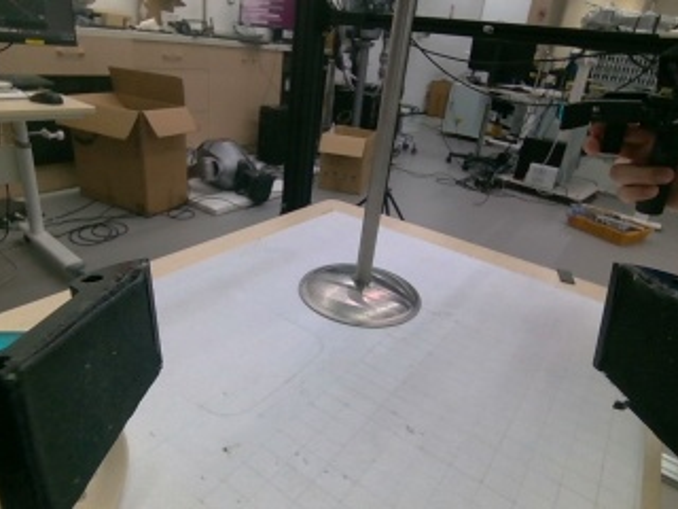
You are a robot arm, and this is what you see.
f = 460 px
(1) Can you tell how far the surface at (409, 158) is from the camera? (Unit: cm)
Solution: 421.9 cm or so.
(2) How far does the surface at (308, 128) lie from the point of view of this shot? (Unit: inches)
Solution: Estimated at 61.2 in.
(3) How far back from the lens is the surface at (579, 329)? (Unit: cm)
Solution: About 55.1 cm.
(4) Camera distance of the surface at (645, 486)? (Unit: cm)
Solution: Approximately 35.0 cm.
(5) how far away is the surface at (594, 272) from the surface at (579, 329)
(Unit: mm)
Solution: It's about 2058 mm.
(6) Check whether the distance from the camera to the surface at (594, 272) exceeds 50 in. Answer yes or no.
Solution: yes
